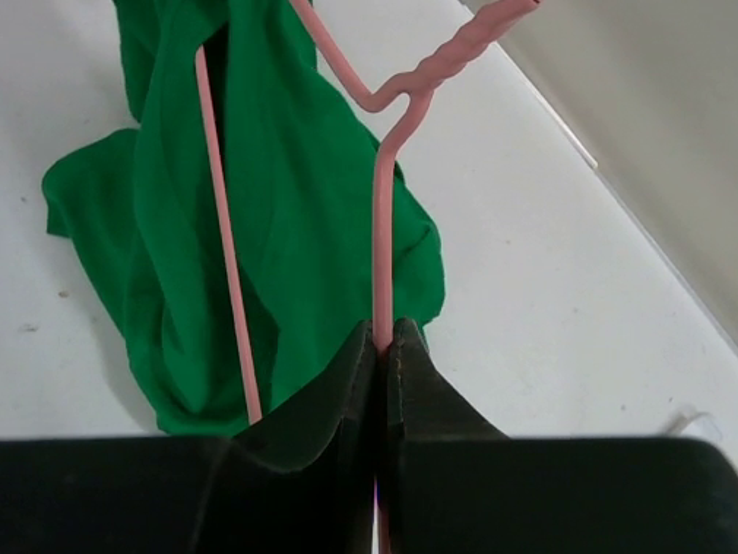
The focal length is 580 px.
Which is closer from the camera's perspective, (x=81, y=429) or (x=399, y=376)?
(x=399, y=376)

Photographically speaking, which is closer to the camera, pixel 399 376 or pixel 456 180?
pixel 399 376

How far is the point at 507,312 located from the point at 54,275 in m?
0.337

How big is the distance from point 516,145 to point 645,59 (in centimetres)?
15.0

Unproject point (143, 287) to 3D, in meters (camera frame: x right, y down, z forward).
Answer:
(-0.127, 0.006, 0.335)

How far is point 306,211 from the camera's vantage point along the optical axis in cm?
27.9

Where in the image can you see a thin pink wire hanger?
[377, 218]

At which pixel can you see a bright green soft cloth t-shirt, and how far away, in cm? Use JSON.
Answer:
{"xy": [304, 181], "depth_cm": 28.0}

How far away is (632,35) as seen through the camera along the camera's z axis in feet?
1.770

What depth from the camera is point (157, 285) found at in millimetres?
331

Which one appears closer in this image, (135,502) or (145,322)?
(135,502)

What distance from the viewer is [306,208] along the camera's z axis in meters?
0.279

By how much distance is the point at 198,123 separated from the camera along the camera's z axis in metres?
0.271

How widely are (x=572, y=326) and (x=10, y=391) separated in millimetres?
419

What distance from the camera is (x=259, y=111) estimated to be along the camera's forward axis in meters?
0.271

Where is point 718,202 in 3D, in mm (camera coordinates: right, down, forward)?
(350, -75, 551)

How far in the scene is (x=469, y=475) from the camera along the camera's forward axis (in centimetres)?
3.2

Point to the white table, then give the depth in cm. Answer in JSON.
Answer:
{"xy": [553, 284], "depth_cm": 51.8}

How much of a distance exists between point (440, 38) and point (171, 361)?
1.460 feet

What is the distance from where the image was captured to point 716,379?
1.793 ft
